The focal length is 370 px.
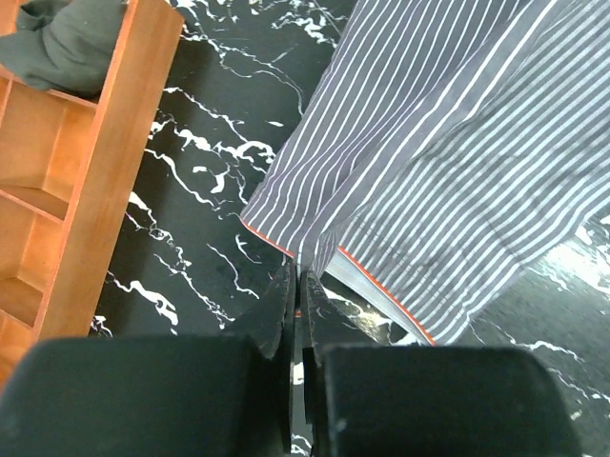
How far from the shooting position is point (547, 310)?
0.732 ft

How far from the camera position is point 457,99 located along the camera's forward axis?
0.163m

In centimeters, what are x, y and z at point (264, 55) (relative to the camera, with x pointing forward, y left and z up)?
(26.9, 3.1, 12.8)

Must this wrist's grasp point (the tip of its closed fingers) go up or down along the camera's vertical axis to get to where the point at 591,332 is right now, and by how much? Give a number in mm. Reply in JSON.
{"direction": "down", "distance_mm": 40}

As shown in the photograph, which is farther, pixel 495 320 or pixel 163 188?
pixel 163 188

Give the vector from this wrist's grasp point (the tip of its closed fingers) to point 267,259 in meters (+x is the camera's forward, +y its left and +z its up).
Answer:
(0.121, 0.026, -0.001)

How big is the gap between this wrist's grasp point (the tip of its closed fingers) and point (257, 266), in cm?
12.7

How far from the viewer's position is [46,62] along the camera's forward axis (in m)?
0.251

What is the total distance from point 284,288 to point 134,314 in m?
0.228

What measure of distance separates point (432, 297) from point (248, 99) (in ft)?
0.620

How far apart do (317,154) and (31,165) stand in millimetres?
241

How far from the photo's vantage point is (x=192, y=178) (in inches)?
11.25

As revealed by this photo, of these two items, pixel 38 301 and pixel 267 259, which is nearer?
pixel 267 259

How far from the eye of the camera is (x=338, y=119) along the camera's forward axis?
0.245 meters

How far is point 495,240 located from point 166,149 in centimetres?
24.6

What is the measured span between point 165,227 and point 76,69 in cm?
12.5

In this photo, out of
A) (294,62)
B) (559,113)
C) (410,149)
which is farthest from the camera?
(294,62)

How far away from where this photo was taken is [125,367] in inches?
1.30

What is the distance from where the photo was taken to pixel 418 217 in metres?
0.238

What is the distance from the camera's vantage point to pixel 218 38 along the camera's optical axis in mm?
279

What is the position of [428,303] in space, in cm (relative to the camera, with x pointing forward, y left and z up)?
(23.4, -7.7, -4.5)

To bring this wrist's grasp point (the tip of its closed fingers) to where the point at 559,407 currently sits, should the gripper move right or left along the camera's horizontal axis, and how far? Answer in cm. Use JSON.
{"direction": "right", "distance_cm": 2.3}

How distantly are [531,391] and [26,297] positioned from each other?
0.373 meters

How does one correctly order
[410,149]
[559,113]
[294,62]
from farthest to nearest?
[294,62] > [559,113] > [410,149]

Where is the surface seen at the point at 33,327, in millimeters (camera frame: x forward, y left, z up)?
(266, 198, -69)

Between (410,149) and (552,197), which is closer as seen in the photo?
(410,149)

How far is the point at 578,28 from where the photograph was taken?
0.208m
